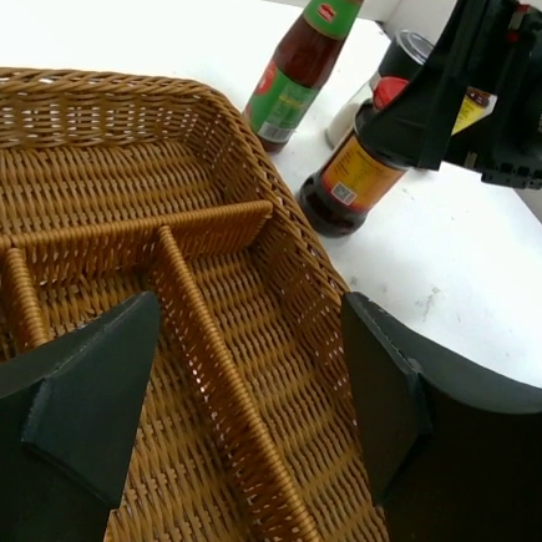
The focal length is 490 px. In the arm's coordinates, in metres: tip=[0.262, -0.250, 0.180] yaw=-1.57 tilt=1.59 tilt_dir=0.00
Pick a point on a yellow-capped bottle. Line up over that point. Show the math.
Yellow-capped bottle: pixel (300, 65)
Spot straight below the gripper: (126, 454)
Error right in the picture ≈ 0.069 m
Error up in the picture ≈ 0.293 m
Picture right, in the arm's axes = (cos(yaw), sin(yaw)) = (cos(-1.57), sin(-1.57)) = (0.001, -1.000)
Picture up, in the arm's axes = (-sin(yaw), cos(yaw)) = (1.000, 0.001)
Move = error right × picture right + error up × picture up = 0.069 × (0.001, -1.000) + 0.293 × (1.000, 0.001) = (0.293, -0.069) m
New position = tip + move = (0.262, -0.250) + (0.293, -0.069) = (0.555, -0.319) m
Distance to move = √(0.293² + (-0.069)²) = 0.301 m
Lined up before the move (within 0.02 m)? 0.301 ≥ 0.02, so no
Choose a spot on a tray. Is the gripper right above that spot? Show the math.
Tray: pixel (40, 196)
Spot straight below the gripper: (126, 454)
Error right in the picture ≈ -0.087 m
Error up in the picture ≈ 0.155 m
Picture right, in the arm's axes = (cos(yaw), sin(yaw)) = (cos(-1.57), sin(-1.57)) = (0.001, -1.000)
Picture up, in the arm's axes = (-sin(yaw), cos(yaw)) = (1.000, 0.001)
Move = error right × picture right + error up × picture up = -0.087 × (0.001, -1.000) + 0.155 × (1.000, 0.001) = (0.155, 0.087) m
New position = tip + move = (0.262, -0.250) + (0.155, 0.087) = (0.417, -0.163) m
Distance to move = √(0.155² + 0.087²) = 0.178 m
Lined up (within 0.02 m)? 0.178 ≥ 0.02, so no
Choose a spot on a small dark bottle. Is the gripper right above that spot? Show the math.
Small dark bottle: pixel (337, 198)
Spot straight below the gripper: (126, 454)
Error right in the picture ≈ 0.129 m
Error up in the picture ≈ 0.212 m
Picture right, in the arm's axes = (cos(yaw), sin(yaw)) = (cos(-1.57), sin(-1.57)) = (0.001, -1.000)
Picture up, in the arm's axes = (-sin(yaw), cos(yaw)) = (1.000, 0.001)
Move = error right × picture right + error up × picture up = 0.129 × (0.001, -1.000) + 0.212 × (1.000, 0.001) = (0.212, -0.129) m
New position = tip + move = (0.262, -0.250) + (0.212, -0.129) = (0.474, -0.379) m
Distance to move = √(0.212² + (-0.129)²) = 0.248 m
Lined up (within 0.02 m)? 0.248 ≥ 0.02, so no
